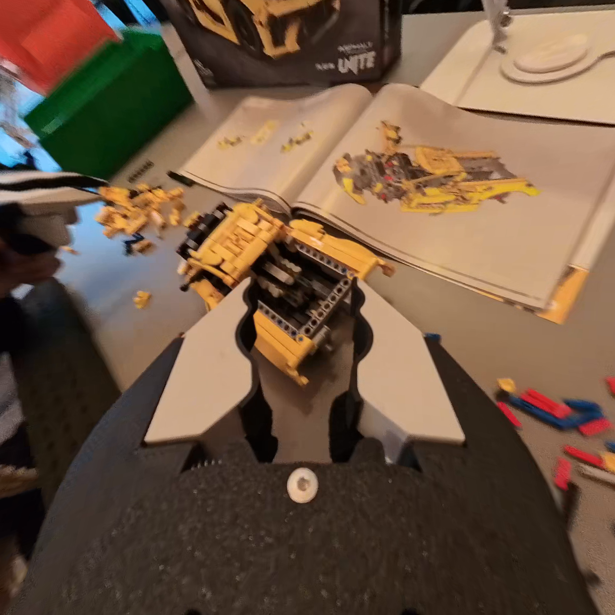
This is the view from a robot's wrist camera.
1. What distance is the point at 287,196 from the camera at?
296 millimetres
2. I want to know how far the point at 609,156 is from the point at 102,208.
670 millimetres
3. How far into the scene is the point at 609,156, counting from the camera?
220 millimetres
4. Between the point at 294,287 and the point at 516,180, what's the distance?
228 millimetres
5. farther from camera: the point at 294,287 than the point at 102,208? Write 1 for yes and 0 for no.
0
